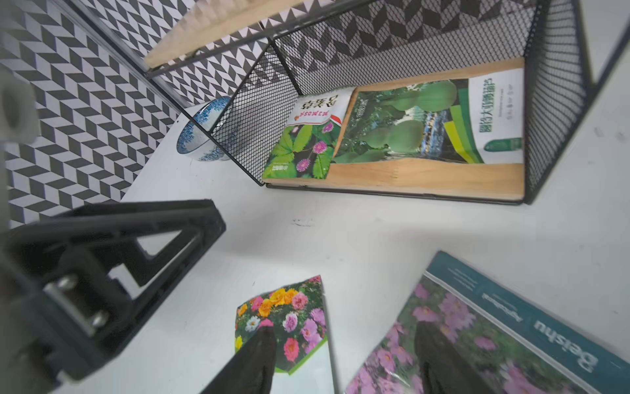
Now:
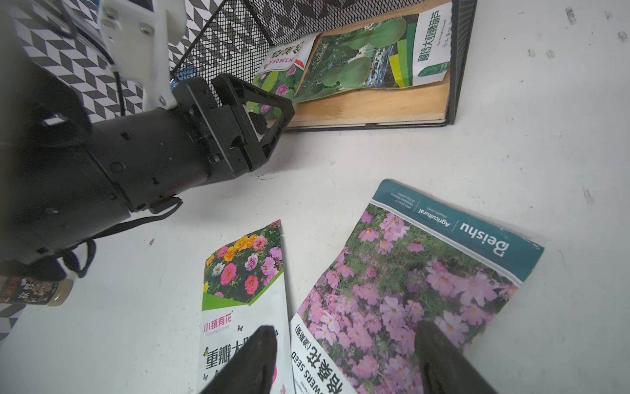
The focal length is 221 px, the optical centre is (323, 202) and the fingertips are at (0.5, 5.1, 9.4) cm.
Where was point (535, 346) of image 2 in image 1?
out of view
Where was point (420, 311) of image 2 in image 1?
out of view
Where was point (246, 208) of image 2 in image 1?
[282, 256]
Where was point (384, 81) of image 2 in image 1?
[443, 150]
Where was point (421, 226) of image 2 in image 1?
[489, 317]
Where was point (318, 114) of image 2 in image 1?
[367, 178]
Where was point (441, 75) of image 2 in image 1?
[516, 153]
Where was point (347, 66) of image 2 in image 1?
[395, 128]
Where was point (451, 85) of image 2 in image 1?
[531, 163]
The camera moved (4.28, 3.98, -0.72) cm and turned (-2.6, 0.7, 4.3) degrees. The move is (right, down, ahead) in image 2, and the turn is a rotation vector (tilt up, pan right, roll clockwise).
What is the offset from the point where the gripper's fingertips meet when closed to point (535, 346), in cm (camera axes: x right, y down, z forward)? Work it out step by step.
In image 1: out of view, so can't triangulate
Depth by eye: about 11.3 cm
Right of the camera: about 10.9 cm
Down from the camera: about 6.9 cm
Offset = (right, down, depth) - fingertips = (10.9, 6.9, 11.3) - (0.5, 5.1, 9.4) = (10.4, 1.8, 1.9) cm
Would the fingertips close on that exact spot? no
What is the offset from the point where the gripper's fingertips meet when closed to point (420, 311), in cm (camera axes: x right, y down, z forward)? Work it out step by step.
In image 1: out of view, so can't triangulate
Depth by eye: about 13.8 cm
Right of the camera: about 6.0 cm
Down from the camera: about 6.4 cm
Offset = (right, down, depth) - fingertips = (6.0, 6.4, 13.8) - (0.5, 5.1, 9.4) = (5.5, 1.3, 4.4) cm
Would the fingertips close on that exact spot? no
